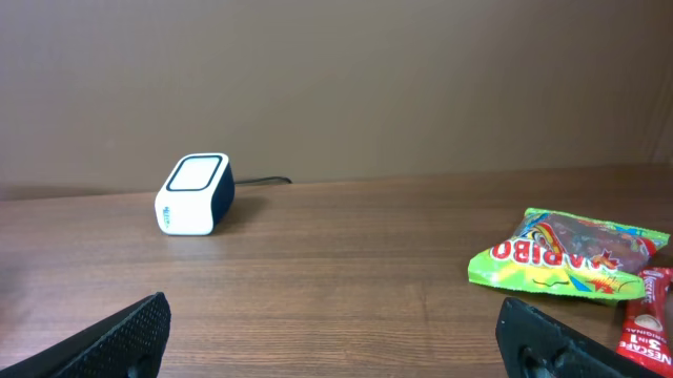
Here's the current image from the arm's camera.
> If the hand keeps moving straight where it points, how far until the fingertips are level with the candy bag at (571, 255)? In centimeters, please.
approximately 19.8 centimeters
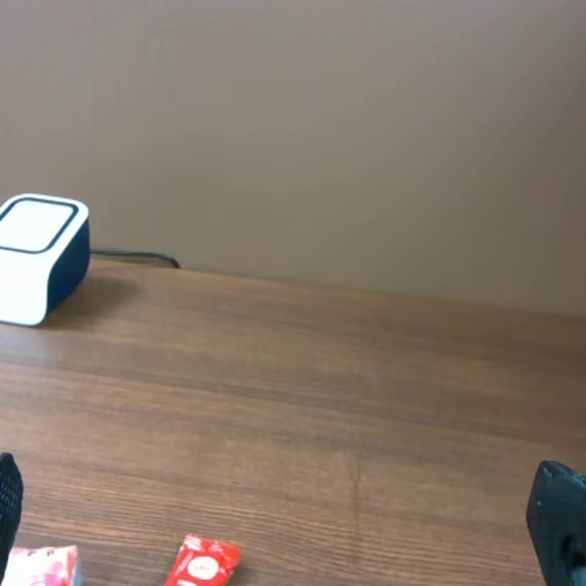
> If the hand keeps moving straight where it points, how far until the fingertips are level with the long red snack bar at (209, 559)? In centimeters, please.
approximately 12.1 centimeters
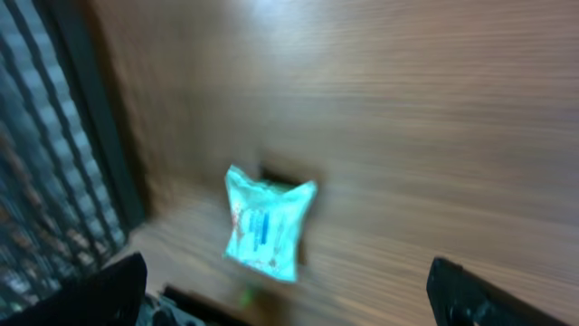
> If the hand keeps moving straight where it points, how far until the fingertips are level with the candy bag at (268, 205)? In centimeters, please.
approximately 13.8 centimeters
